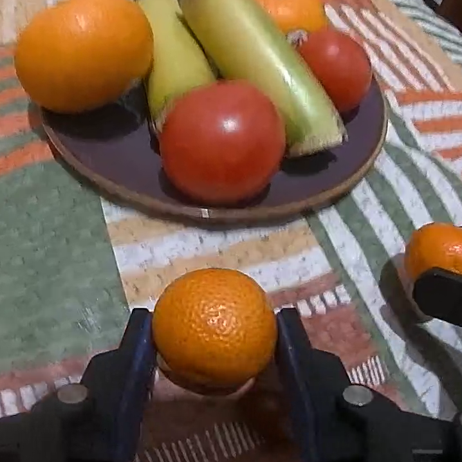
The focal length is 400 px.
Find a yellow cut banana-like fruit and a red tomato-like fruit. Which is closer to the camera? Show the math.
Yellow cut banana-like fruit: pixel (235, 32), depth ≈ 17.2 cm
Red tomato-like fruit: pixel (221, 139), depth ≈ 14.0 cm
Depths: 14.0 < 17.2
Answer: red tomato-like fruit
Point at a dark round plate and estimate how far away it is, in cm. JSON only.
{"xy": [110, 145], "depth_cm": 17.8}
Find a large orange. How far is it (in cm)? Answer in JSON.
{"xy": [82, 49], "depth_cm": 14.5}
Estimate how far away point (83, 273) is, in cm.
14.7
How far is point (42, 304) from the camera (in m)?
0.138
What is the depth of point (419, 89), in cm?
24.7
